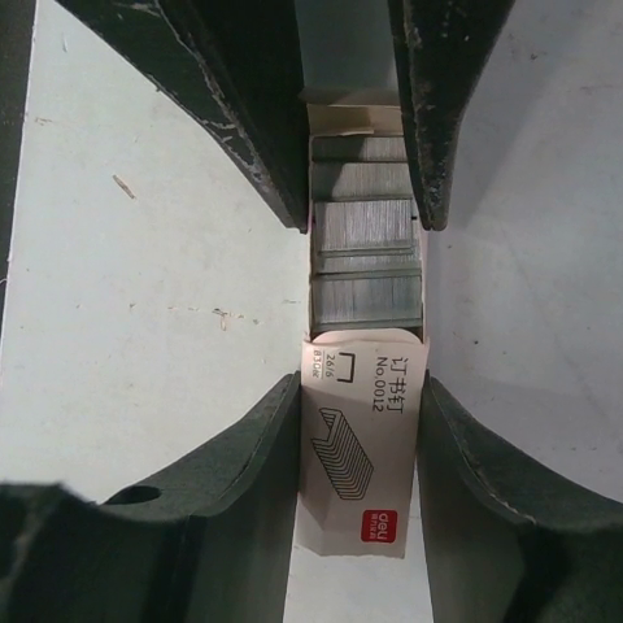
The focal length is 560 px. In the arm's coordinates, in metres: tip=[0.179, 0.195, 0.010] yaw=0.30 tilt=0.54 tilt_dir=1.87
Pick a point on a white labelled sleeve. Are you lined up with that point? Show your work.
White labelled sleeve: at (364, 454)
Spot straight below the gripper: (356, 375)
Offset right in the image ≈ 0.002 m
Offset up in the image ≈ -0.011 m
Image right, in the arm's axes = (cos(yaw), sin(yaw)) = (cos(0.30), sin(0.30)) = (0.955, 0.296)
Image up, in the arm's axes = (-sin(yaw), cos(yaw)) = (-0.296, 0.955)
Move = offset right · image right + offset up · image up = 0.002 · (0.955, 0.296) + (-0.011) · (-0.296, 0.955) = (0.005, -0.010) m
Goal = tip + move = (0.179, 0.195) + (0.005, -0.010) = (0.184, 0.185) m
Distance to move = √(0.005² + (-0.010)²) = 0.011 m
Lined up (within 0.02 m)? 0.011 < 0.02, so yes
